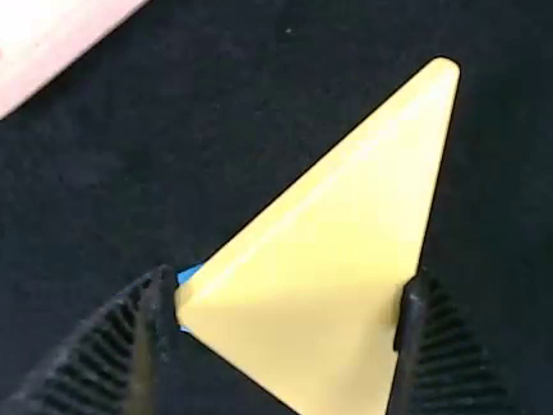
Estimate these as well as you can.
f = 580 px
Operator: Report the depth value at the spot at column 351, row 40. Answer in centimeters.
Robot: 13.9 centimetres
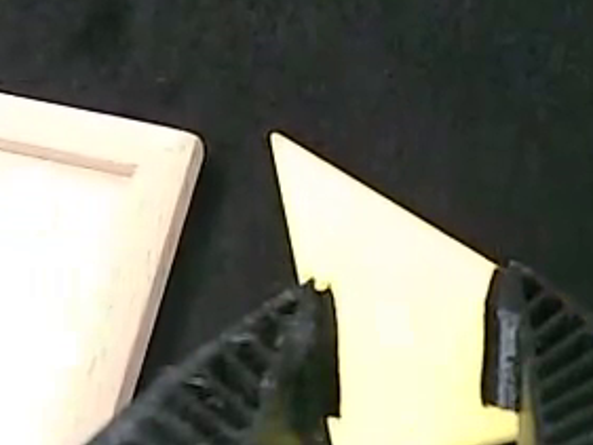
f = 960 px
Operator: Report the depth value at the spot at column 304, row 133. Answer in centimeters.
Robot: 20.3 centimetres
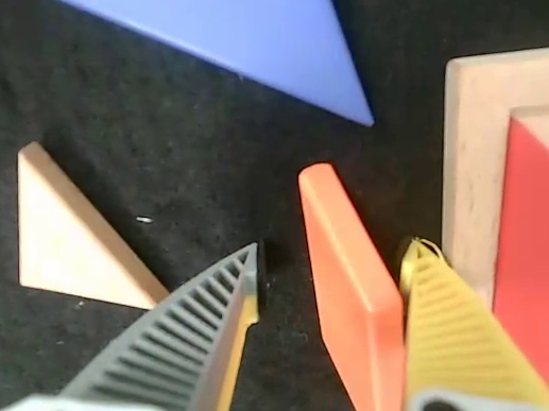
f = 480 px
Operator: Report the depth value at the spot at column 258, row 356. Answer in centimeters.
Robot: 13.6 centimetres
